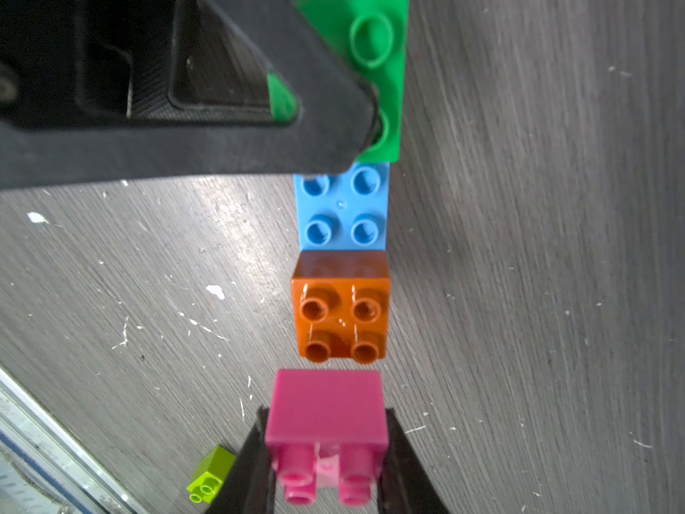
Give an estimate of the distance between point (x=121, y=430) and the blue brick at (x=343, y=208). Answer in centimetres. 26.3 centimetres
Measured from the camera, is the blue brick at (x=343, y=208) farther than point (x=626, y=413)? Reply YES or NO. NO
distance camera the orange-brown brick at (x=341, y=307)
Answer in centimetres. 9.0 centimetres
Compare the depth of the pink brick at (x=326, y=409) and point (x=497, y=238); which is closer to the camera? the pink brick at (x=326, y=409)
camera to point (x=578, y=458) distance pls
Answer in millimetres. 185 millimetres
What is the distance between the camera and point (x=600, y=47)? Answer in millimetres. 109 millimetres
